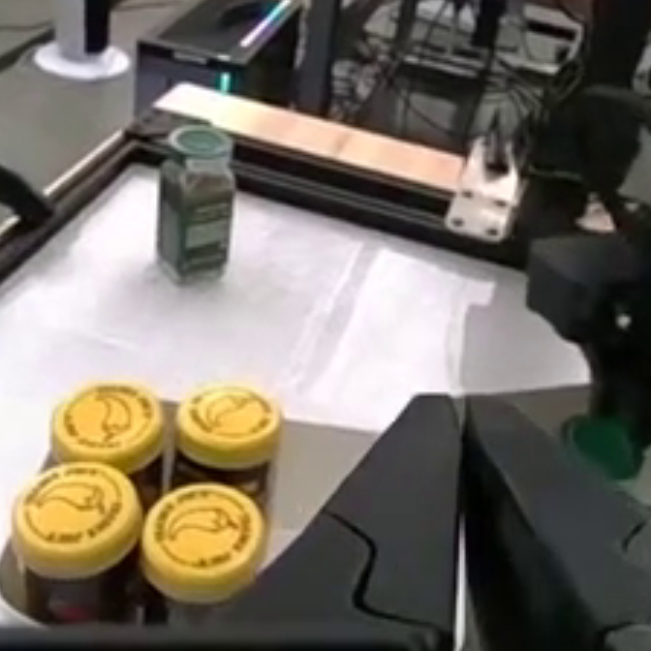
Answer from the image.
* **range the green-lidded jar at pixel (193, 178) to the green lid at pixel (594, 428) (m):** 0.33
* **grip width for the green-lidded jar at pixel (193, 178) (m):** 0.05
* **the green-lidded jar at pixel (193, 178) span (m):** 0.11
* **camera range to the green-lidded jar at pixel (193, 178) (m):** 0.65
